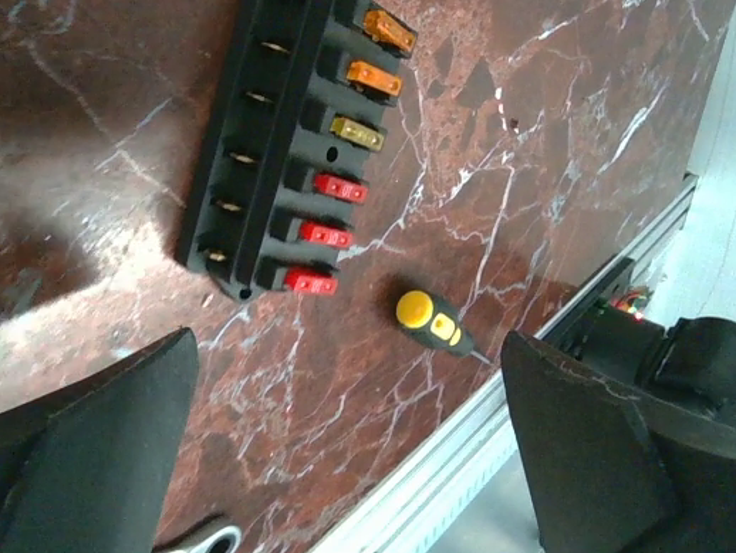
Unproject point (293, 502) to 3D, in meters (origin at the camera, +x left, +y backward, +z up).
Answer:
(0.037, -0.274, -0.111)

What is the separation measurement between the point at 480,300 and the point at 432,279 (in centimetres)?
6.6

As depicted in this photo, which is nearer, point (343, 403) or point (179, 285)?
point (179, 285)

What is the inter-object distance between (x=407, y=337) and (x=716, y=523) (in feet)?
0.765

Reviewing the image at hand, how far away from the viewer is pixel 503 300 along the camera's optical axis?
0.374m

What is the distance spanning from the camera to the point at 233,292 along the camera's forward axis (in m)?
0.179

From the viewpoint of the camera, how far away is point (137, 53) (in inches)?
5.44

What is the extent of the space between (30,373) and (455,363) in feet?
0.837

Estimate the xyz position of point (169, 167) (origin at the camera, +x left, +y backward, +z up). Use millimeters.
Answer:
(57, -157, 31)

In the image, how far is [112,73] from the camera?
0.445ft

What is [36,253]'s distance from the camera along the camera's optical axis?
0.454ft

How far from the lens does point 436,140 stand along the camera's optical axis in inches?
9.81

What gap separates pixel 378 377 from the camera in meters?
0.290

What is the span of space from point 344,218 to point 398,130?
0.210 ft

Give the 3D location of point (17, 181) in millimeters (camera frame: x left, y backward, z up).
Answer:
(83, -129, 23)

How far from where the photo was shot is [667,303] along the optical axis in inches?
31.00

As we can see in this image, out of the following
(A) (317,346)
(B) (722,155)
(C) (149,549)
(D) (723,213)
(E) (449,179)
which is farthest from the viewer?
(D) (723,213)

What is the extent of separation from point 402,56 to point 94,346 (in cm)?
12.7

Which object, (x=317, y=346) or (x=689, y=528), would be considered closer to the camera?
(x=689, y=528)

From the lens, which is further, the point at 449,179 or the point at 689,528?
the point at 449,179

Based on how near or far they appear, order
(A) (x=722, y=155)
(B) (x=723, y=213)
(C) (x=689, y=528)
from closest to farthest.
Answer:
(C) (x=689, y=528) < (A) (x=722, y=155) < (B) (x=723, y=213)

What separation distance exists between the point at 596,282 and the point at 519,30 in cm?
31.3

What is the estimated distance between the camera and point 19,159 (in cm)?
12.7
